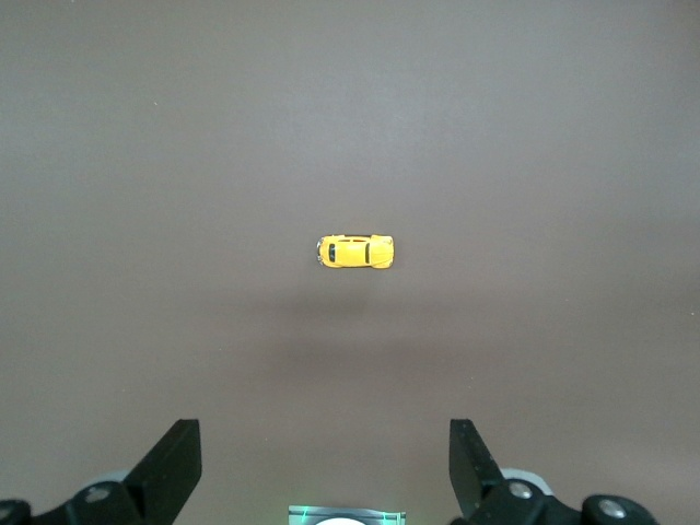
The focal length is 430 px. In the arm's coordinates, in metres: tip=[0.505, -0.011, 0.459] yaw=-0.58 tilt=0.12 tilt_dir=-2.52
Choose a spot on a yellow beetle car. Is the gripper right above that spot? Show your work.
Yellow beetle car: pixel (339, 251)
Spot straight below the gripper: (360, 248)
Error right in the image: about -0.029 m
Error up in the image: about -0.003 m
Image right, in the arm's axes = (cos(yaw), sin(yaw)) = (cos(-0.58), sin(-0.58)) = (0.836, -0.548)
Image up, in the arm's axes = (-sin(yaw), cos(yaw)) = (0.548, 0.836)
Move = error right * image right + error up * image up = -0.029 * (0.836, -0.548) + (-0.003) * (0.548, 0.836) = (-0.026, 0.013) m
New position = tip + move = (0.505, -0.011) + (-0.026, 0.013) = (0.479, 0.002) m
Length of the move = sqrt((-0.026)^2 + 0.013^2) = 0.029 m
Lined up (within 0.02 m)? 0.029 >= 0.02, so no
